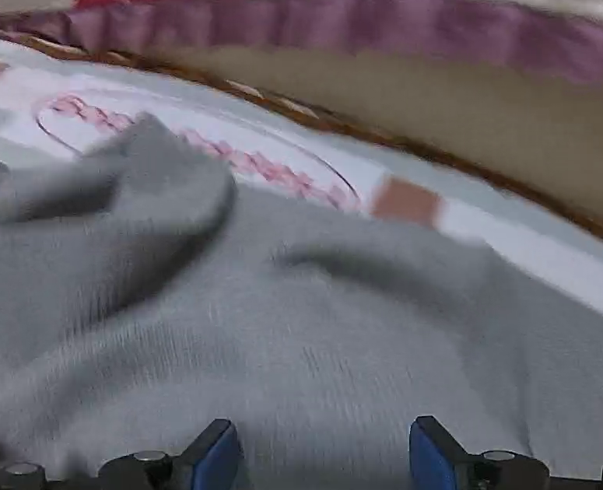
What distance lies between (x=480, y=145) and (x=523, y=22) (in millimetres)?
111

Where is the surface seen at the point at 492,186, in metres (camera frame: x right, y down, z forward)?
(0.146, -0.047, 0.426)

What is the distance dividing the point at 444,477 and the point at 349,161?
0.35m

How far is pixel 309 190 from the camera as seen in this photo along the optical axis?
402 mm

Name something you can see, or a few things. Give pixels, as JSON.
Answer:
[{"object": "sweater", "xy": [332, 338]}]

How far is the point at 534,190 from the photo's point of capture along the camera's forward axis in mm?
424

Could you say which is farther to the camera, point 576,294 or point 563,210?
point 563,210

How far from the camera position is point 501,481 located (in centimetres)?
8.4

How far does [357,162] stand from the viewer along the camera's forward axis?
0.43 metres

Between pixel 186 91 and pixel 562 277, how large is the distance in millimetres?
338

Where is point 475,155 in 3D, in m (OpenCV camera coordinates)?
(0.132, -0.070, 0.427)

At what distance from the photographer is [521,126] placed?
1.278 ft

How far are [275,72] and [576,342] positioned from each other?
0.30 m

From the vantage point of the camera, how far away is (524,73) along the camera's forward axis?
35.8 cm

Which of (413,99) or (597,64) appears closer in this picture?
(597,64)

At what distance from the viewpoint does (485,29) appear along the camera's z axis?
0.35m

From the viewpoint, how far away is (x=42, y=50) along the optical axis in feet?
1.74

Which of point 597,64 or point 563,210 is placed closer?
point 597,64
